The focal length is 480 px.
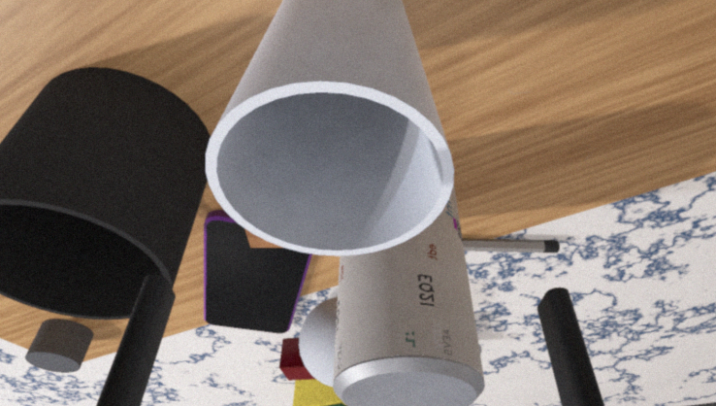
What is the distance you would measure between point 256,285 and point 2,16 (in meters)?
0.221

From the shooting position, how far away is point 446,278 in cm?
21.4

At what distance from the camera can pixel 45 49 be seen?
0.220 meters

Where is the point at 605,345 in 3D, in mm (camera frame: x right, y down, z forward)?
(228, 131, 441)

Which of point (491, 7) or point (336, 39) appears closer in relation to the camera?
point (336, 39)

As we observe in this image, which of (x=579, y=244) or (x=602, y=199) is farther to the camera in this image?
(x=579, y=244)

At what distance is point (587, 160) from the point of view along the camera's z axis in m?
0.266

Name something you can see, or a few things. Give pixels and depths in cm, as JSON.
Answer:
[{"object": "can", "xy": [408, 326], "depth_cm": 19.4}, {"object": "pencil", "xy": [510, 245], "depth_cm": 31.6}, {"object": "phone", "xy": [248, 279], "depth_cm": 35.1}, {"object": "mug", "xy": [95, 173], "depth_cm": 18.9}, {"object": "cup", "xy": [329, 141], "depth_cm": 18.8}, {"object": "cube", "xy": [293, 361], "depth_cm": 42.6}]

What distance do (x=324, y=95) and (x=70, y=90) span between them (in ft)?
0.382

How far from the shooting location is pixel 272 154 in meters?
0.169

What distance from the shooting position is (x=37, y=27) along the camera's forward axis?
0.212m

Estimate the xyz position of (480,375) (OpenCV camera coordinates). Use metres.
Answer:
(0.050, 0.071, 0.197)

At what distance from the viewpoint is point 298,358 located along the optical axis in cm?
42.7

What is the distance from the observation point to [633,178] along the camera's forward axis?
0.276m

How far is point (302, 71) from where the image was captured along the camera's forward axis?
0.375 feet

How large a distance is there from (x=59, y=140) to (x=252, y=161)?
9.3 centimetres

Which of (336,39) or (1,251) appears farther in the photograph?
(1,251)

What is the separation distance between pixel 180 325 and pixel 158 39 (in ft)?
0.945
